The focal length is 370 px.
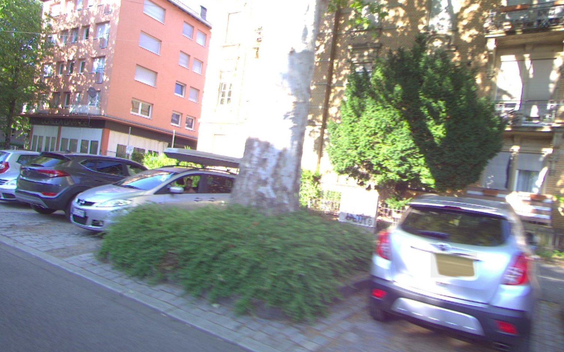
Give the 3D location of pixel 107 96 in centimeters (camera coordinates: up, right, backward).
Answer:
(615, -1399, -3095)

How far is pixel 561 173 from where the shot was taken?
13191 mm

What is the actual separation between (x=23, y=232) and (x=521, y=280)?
8373 millimetres

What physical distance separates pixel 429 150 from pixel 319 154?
25.2 ft

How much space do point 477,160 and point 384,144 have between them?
3.50 metres

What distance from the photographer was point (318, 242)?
5.27 m

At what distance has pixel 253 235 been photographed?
4582 millimetres

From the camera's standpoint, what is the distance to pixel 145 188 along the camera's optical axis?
806 centimetres

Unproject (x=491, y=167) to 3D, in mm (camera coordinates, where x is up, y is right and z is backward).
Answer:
(357, 8692, -14695)

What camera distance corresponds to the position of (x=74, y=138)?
3375 centimetres

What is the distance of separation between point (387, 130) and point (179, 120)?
2878 cm

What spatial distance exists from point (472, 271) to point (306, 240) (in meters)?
1.93

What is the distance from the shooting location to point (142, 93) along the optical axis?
110ft

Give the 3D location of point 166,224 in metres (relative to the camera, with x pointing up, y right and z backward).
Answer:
(-0.67, -1.64, -5.37)

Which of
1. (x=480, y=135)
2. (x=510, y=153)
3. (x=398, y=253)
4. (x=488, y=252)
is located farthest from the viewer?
(x=510, y=153)

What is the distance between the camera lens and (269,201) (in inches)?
242

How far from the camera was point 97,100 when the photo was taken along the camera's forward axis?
105 feet

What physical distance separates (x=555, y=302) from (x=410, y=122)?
769 cm

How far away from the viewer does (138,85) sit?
33.0 m

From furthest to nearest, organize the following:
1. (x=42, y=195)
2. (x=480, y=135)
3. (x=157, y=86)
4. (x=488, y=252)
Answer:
(x=157, y=86) → (x=480, y=135) → (x=42, y=195) → (x=488, y=252)

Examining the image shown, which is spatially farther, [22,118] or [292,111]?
[22,118]

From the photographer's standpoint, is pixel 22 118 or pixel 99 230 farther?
pixel 22 118

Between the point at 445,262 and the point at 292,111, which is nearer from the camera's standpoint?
the point at 445,262
